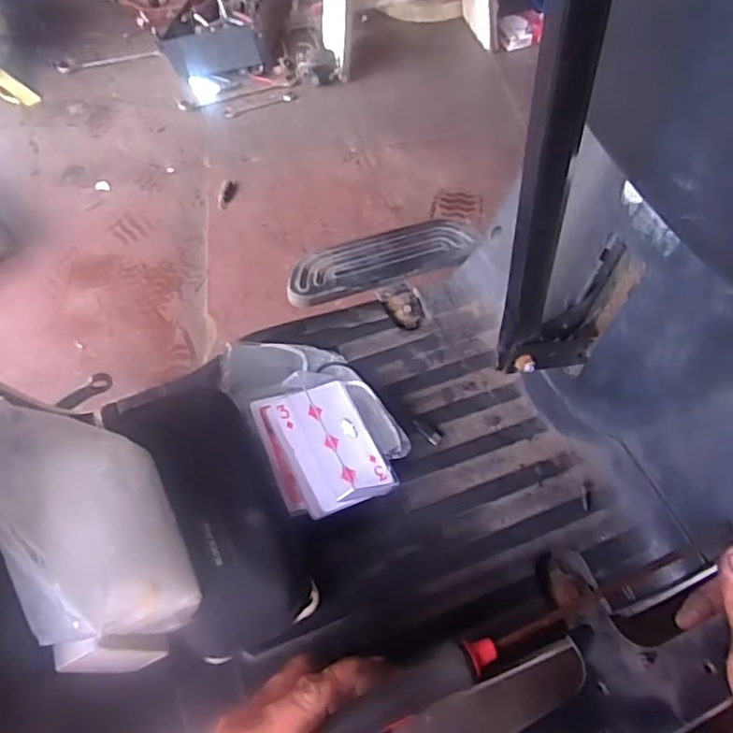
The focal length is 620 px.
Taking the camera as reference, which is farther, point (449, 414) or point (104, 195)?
point (104, 195)

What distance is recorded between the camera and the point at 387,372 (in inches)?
20.31

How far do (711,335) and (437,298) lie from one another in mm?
250

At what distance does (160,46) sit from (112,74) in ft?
0.43

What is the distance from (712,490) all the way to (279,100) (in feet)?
3.66

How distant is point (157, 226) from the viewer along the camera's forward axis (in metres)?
1.04

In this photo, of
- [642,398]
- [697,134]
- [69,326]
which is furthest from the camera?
[69,326]

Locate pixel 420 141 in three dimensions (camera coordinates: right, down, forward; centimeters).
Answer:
(9.7, -40.7, 111.6)

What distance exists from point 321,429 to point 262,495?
3.06 inches

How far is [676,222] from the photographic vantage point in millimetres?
283

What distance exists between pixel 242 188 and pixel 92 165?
31.5 centimetres

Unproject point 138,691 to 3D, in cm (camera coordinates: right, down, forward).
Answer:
(-13.3, 19.0, 36.1)

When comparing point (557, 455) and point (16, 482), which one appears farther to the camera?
point (557, 455)

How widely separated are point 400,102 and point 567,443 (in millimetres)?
912

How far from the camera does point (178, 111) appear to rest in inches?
48.23

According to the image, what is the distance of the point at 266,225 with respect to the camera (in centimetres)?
103.3

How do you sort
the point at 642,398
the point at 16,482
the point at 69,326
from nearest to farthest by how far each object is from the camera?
the point at 16,482
the point at 642,398
the point at 69,326

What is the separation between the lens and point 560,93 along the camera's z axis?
0.802 feet

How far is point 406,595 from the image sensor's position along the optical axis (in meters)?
0.40

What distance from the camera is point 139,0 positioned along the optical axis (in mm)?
1468

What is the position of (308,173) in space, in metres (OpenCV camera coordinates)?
(-0.104, -0.345, 1.102)

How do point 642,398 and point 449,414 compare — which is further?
point 449,414

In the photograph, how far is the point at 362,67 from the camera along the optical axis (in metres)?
1.26
